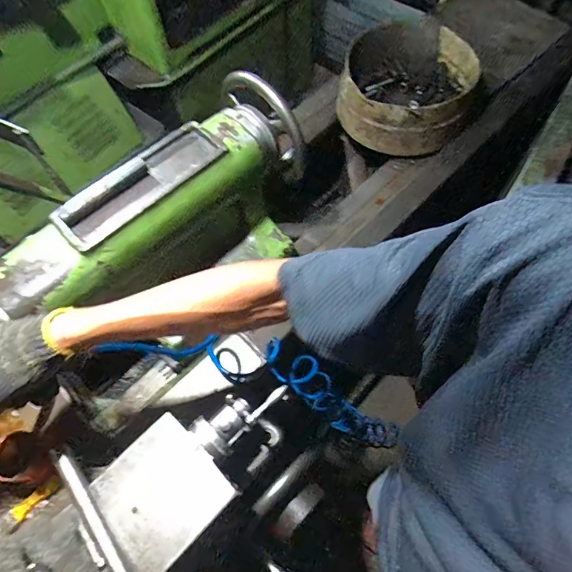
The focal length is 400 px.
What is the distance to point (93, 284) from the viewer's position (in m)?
0.528

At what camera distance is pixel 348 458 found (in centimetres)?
131.0

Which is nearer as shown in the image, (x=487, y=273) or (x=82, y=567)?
(x=487, y=273)

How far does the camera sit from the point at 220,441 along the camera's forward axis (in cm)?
51.0

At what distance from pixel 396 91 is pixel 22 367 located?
38.12 inches

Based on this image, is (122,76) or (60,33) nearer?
(60,33)

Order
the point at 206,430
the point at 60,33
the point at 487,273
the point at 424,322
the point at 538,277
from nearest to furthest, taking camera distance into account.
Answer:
the point at 538,277 < the point at 487,273 < the point at 424,322 < the point at 206,430 < the point at 60,33

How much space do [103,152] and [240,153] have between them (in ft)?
4.032

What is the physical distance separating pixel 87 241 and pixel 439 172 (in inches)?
31.06

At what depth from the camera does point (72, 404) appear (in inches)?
24.04

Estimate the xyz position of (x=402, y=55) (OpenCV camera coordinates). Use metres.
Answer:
(0.278, -0.551, 0.957)

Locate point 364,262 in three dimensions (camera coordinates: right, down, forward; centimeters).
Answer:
(6.3, -1.9, 32.4)

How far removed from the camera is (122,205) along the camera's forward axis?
0.536 m

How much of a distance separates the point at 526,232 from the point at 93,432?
629 millimetres

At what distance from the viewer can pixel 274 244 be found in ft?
2.418

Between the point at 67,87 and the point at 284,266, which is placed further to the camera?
the point at 67,87

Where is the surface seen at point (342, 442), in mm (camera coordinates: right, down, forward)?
(185, 509, 1304)

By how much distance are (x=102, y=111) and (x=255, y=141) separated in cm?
120.3

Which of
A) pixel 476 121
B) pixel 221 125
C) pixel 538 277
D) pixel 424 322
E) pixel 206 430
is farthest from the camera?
pixel 476 121

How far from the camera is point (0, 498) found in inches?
21.47

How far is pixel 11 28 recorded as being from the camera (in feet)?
3.849

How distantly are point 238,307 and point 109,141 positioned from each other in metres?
1.475

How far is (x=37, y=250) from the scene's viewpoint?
0.520m
